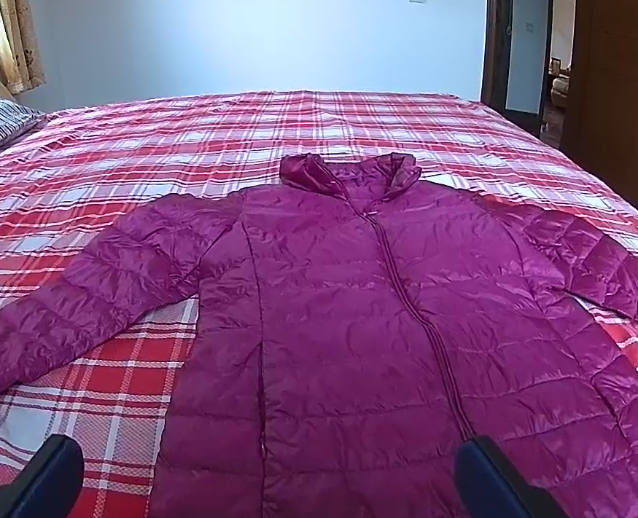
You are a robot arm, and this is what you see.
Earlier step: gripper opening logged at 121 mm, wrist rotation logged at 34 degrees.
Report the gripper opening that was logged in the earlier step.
121 mm

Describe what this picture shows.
A purple quilted jacket lies spread out on a bed with a red and white plaid cover, with two dark gripper tips at the bottom edge and a pale wall and doorway behind.

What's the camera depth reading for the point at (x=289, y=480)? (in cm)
About 27 centimeters.

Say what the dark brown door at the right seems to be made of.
Wood, by the look of it.

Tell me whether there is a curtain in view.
Yes, at the upper left.

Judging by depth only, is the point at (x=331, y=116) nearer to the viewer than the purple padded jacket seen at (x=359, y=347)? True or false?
False.

